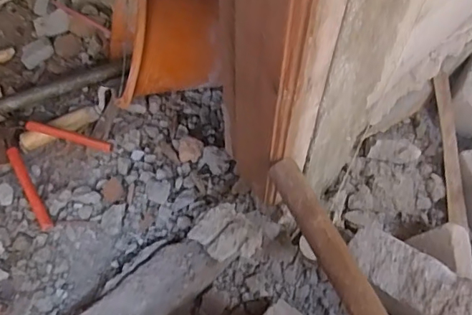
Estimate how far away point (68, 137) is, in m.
0.770
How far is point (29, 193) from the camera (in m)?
0.750
